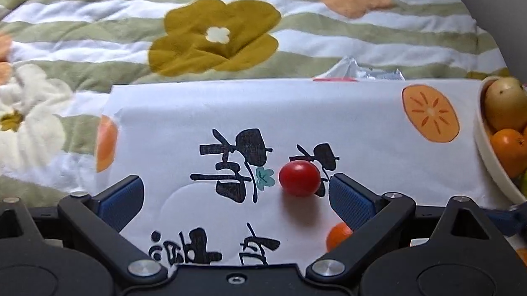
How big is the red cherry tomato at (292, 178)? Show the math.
Actual span ≈ 3.4 cm
Opposite edges: (278, 178), (320, 178)
Span in the image = 320 - 278 = 42 px
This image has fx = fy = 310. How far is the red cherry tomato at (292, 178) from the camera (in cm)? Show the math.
Depth = focal length × actual span / span in the image = 310 × 3.4 / 42 = 25.1 cm
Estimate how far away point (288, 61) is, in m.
0.570
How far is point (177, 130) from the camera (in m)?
0.277
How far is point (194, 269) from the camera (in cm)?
6.3
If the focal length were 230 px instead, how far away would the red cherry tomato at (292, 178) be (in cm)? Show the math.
Depth = focal length × actual span / span in the image = 230 × 3.4 / 42 = 18.6 cm
